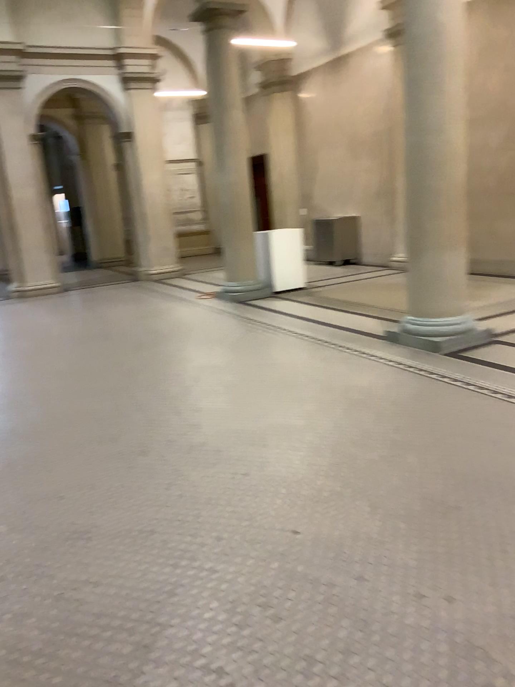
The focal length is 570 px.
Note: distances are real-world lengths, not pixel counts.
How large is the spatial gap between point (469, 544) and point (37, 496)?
2223mm

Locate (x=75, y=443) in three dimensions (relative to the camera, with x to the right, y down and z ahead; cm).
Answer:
(-122, 72, 384)

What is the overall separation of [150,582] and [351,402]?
2.20 m

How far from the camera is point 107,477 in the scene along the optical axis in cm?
328

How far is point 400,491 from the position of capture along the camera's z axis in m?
2.88

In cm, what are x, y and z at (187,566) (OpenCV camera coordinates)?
(-29, 97, 241)

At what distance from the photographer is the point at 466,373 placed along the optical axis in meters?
4.58

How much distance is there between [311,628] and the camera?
2.01 meters

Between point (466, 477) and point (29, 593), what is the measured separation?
7.02ft

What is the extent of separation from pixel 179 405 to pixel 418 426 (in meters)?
1.79

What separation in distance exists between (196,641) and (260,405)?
2350 mm

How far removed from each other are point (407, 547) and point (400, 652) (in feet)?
1.95

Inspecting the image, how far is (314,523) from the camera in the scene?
2.67 m

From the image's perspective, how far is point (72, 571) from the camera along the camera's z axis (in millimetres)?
2439

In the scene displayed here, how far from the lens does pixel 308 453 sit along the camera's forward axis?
3389mm

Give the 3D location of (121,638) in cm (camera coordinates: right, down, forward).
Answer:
(-48, 108, 204)

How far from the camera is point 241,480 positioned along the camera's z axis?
10.2ft

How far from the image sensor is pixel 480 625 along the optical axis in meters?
1.98
